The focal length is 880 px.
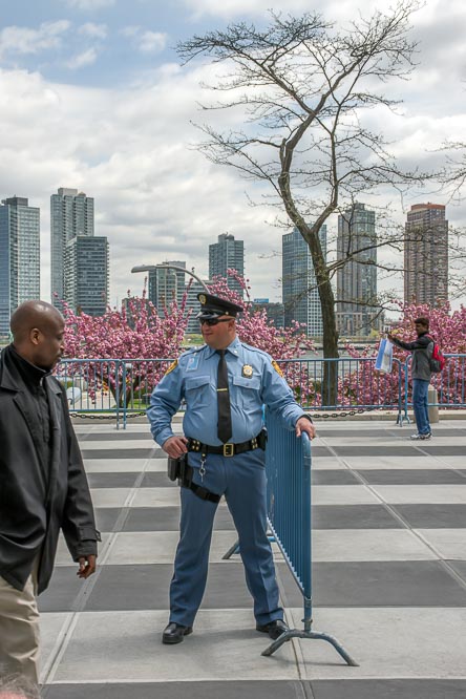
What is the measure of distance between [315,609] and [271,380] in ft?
4.76

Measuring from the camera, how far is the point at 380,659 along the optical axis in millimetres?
4449

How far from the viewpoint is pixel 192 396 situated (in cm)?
482

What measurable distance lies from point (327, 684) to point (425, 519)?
12.9 ft

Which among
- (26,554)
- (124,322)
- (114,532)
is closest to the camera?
(26,554)

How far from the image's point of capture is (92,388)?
17.2 m

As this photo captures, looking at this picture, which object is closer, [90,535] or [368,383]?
[90,535]

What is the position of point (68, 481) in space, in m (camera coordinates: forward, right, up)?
(3.29, -0.61, -0.49)

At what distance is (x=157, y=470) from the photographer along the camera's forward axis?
35.4 ft

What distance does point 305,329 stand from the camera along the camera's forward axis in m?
34.2

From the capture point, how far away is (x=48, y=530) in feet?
10.2

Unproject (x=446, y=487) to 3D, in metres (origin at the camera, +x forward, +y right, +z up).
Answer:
(9.42, 2.29, -1.48)

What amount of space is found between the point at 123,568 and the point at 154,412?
183 cm

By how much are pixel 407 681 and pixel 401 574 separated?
1.91 metres

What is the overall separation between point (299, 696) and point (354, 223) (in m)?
21.0

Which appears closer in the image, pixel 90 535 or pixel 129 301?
pixel 90 535

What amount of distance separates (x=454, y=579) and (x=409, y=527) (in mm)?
1614

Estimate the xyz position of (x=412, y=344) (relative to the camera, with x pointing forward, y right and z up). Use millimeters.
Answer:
(13445, 2749, 72)

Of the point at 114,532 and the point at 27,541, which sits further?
the point at 114,532

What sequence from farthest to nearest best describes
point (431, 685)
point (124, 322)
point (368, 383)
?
point (124, 322) > point (368, 383) > point (431, 685)

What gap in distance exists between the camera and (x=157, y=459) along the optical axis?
38.6 feet

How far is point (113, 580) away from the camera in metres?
5.96

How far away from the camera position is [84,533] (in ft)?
10.8
